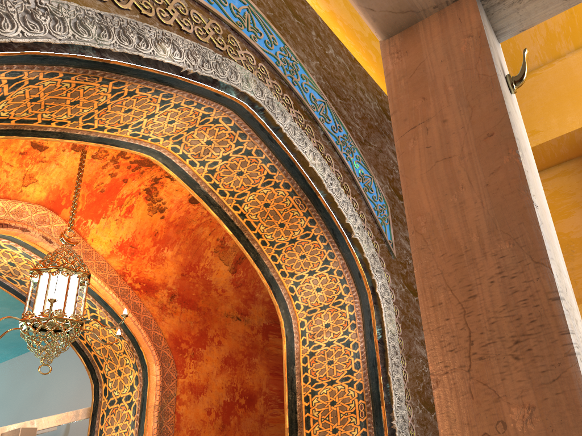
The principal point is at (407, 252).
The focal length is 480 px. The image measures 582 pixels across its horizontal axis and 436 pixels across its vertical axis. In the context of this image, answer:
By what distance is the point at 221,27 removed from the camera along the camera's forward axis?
12.9 feet

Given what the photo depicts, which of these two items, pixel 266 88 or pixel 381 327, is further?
pixel 381 327

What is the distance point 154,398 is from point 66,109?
3859 mm

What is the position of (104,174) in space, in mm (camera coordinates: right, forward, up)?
(-3492, 5557, 904)

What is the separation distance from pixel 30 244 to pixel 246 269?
2926 millimetres

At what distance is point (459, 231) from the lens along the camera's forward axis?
0.92 meters

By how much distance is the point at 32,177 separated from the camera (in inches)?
200

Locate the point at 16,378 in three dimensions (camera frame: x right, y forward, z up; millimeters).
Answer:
(-6810, 8466, -2201)

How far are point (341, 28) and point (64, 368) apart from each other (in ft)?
22.6

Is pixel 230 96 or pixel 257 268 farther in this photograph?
pixel 257 268

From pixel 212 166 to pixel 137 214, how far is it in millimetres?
2335

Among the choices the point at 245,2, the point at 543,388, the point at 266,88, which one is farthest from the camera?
the point at 245,2

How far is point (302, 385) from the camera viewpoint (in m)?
4.88

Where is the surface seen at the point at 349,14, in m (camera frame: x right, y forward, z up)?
(-0.79, 6.11, 3.01)

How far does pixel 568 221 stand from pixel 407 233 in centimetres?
248

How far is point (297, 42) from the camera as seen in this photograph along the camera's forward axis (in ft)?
16.7

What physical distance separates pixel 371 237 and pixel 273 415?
13.1 ft

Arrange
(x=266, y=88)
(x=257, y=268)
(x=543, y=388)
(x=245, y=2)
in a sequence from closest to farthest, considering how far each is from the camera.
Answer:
(x=543, y=388) < (x=266, y=88) < (x=245, y=2) < (x=257, y=268)

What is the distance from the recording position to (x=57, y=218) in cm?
533

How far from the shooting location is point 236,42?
13.3 ft

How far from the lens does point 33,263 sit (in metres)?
5.47

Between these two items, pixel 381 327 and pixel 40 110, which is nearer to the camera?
pixel 40 110

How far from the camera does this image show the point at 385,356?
184 inches
